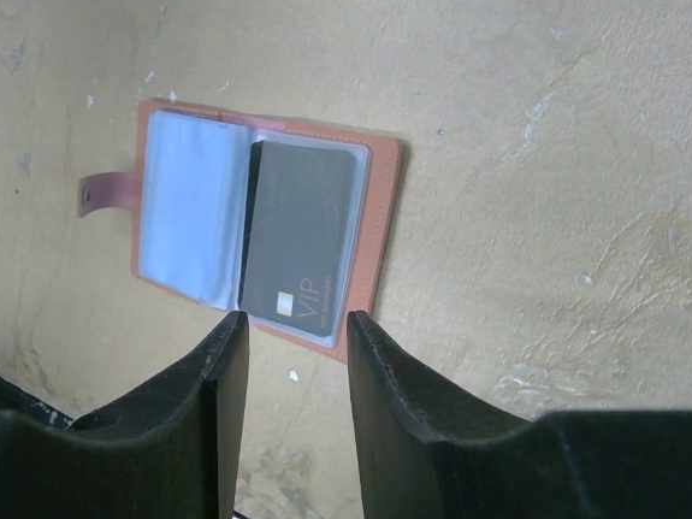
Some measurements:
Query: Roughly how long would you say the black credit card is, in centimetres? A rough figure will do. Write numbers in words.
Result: Eight centimetres
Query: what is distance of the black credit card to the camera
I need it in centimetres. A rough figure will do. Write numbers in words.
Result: Twenty-four centimetres
